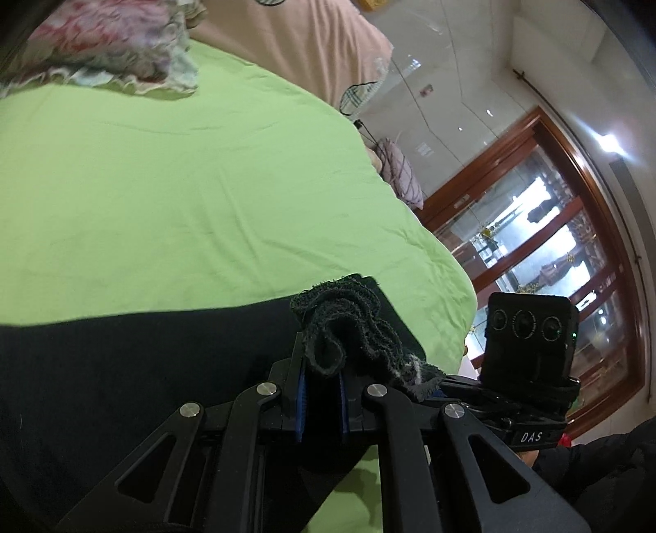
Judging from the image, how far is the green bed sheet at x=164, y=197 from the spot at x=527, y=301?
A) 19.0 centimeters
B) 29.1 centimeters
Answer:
B) 29.1 centimeters
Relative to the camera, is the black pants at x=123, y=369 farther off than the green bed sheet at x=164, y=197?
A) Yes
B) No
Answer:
B) No
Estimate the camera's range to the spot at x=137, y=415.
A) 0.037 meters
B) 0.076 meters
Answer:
B) 0.076 meters
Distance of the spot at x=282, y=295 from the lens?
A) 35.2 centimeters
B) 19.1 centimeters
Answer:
B) 19.1 centimeters
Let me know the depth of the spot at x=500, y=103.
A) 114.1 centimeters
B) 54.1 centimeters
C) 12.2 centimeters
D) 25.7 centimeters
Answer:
A) 114.1 centimeters
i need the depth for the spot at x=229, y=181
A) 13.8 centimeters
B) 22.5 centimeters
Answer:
B) 22.5 centimeters
